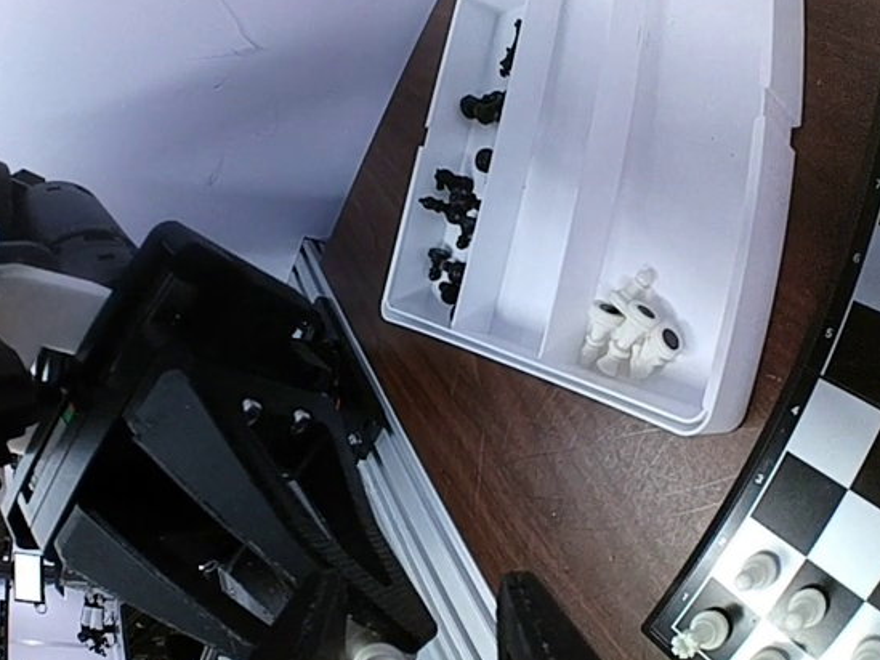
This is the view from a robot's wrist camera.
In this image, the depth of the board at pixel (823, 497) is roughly 16 centimeters.
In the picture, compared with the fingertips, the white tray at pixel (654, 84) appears higher.
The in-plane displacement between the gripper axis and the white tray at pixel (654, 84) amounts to 14 centimeters right and 9 centimeters up.
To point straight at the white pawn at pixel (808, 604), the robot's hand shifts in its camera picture down.
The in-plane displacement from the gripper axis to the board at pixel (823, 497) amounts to 15 centimeters right and 4 centimeters down.
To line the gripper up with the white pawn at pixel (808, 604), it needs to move 15 centimeters right.
